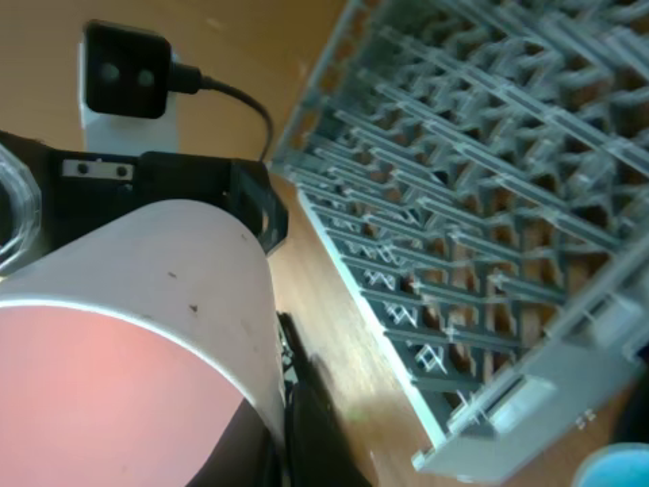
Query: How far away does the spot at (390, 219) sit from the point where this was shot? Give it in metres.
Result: about 0.536 m
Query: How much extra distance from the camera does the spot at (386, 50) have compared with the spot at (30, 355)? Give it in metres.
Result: about 0.499 m
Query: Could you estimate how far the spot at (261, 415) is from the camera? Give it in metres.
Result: about 0.073 m
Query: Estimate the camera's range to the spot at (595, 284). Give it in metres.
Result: about 0.258 m
